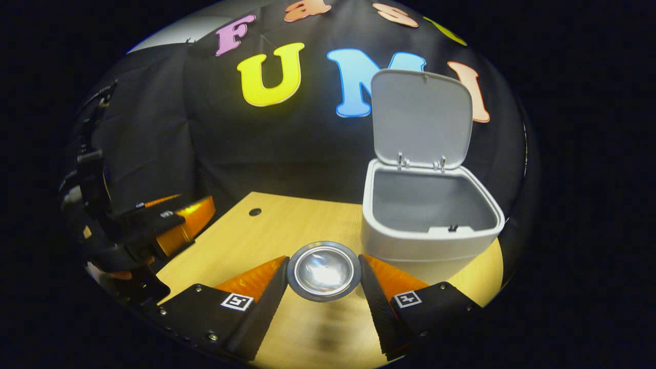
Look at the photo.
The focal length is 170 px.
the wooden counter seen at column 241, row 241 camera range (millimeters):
438
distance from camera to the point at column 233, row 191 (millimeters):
762
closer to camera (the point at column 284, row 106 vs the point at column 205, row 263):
point at column 205, row 263
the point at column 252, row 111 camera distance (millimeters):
513
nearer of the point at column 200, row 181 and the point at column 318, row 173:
point at column 318, row 173
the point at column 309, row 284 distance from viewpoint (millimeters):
105
